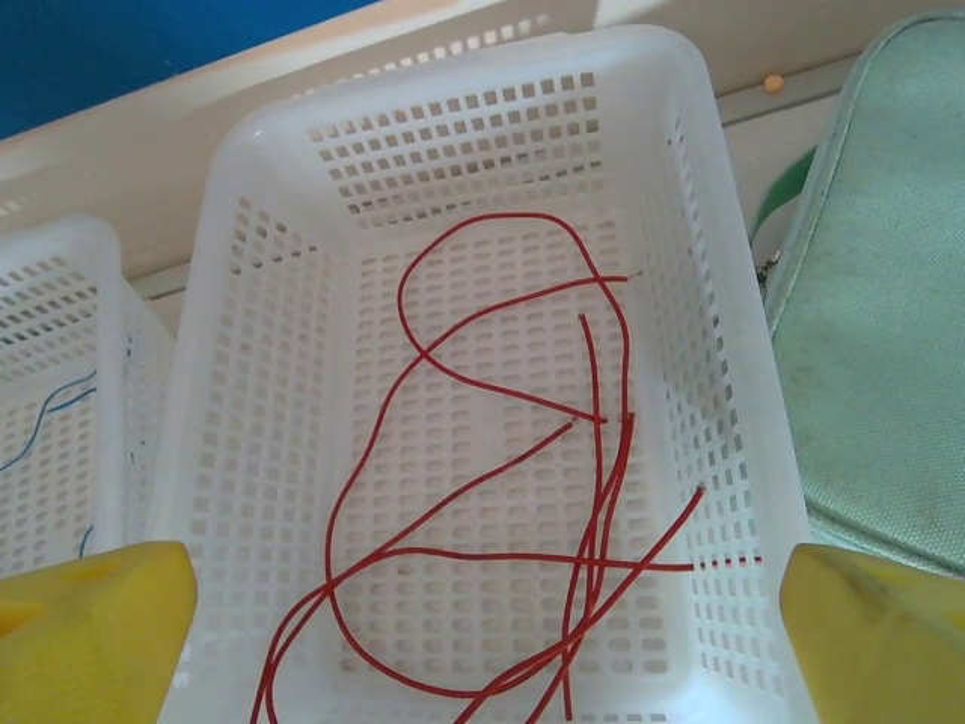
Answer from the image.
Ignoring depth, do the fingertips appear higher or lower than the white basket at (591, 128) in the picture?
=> In the picture, the fingertips appear lower than the white basket at (591, 128).
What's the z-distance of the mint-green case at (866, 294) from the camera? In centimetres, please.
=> The z-distance from the camera to the mint-green case at (866, 294) is 23.8 cm.
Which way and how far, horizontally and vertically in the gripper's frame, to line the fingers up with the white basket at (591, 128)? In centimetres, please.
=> To line the gripper up with the white basket at (591, 128) in its own frame, it should move 5.9 cm to the right and 4.0 cm up.
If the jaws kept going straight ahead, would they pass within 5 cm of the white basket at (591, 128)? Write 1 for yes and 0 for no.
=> 0
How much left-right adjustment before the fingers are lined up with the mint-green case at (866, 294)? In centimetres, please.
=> The horizontal offset in the image from the tool tip to the mint-green case at (866, 294) is 15.4 cm to the right.
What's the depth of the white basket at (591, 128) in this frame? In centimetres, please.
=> The white basket at (591, 128) has a depth from the camera of 33.3 cm.
